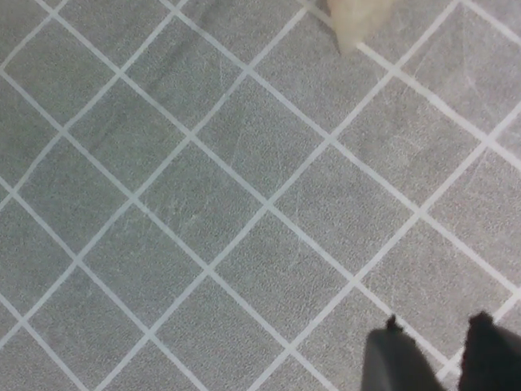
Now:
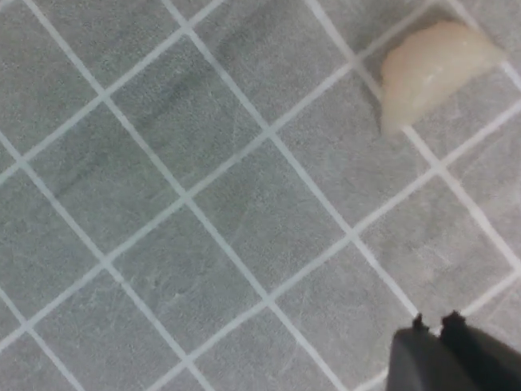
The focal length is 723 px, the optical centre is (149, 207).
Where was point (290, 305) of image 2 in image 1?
[287, 206]
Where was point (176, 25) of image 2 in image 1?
[167, 10]
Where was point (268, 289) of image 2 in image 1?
[267, 195]
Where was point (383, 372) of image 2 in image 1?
[380, 253]
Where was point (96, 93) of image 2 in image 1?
[114, 73]
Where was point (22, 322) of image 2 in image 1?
[74, 258]
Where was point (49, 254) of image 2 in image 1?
[88, 198]
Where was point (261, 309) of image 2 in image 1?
[264, 214]
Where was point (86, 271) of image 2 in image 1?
[119, 207]
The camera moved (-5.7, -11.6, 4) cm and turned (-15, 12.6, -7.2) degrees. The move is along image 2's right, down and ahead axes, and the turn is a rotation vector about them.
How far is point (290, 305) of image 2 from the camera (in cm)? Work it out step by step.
Same point in image 1: (287, 206)
Lens distortion: small
With the camera's turn undone = (287, 206) rotated by (15, -12.6, 7.2) degrees = (139, 21)
Parallax in y = 21 − 305 = -284 px
Pixels from centre = 21 − 207 = -186 px
Depth = (focal length × move down − pixels from centre × move ahead) ÷ parallax = (723 × (-11.6) − (-186) × 4) ÷ (-284) = (-8386.8 − (-744)) ÷ (-284) = -7642.8 ÷ (-284) = 26.9 cm
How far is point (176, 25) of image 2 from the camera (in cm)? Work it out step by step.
Same point in image 1: (167, 10)
Lens distortion: small
With the camera's turn undone = (167, 10) rotated by (15, -12.6, 7.2) degrees = (40, -226)
Parallax in y = -226 − 25 = -251 px
Pixels from centre = -226 − 207 = -433 px
Depth = (focal length × move down − pixels from centre × move ahead) ÷ parallax = (723 × (-11.6) − (-433) × 4) ÷ (-251) = (-8386.8 − (-1732)) ÷ (-251) = -6654.8 ÷ (-251) = 26.5 cm
